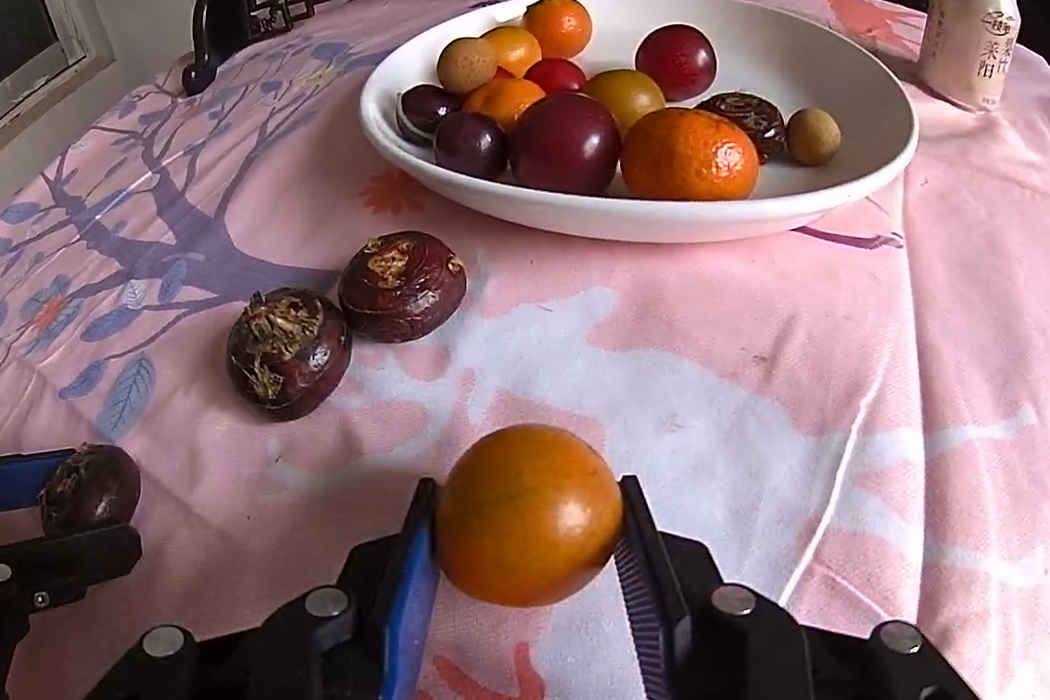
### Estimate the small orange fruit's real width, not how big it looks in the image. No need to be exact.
roughly 35 mm

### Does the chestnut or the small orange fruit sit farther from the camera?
the chestnut

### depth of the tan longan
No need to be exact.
roughly 198 mm

